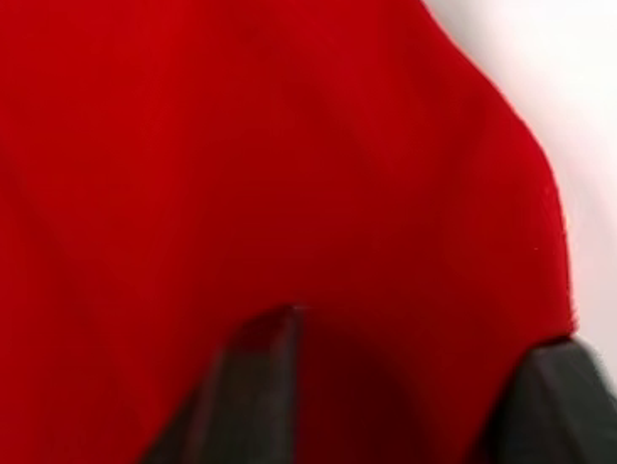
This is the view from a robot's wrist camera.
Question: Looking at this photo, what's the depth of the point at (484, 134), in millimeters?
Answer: 90

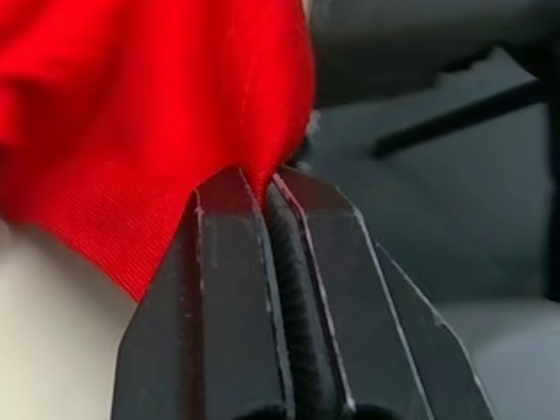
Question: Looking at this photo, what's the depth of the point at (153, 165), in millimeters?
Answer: 114

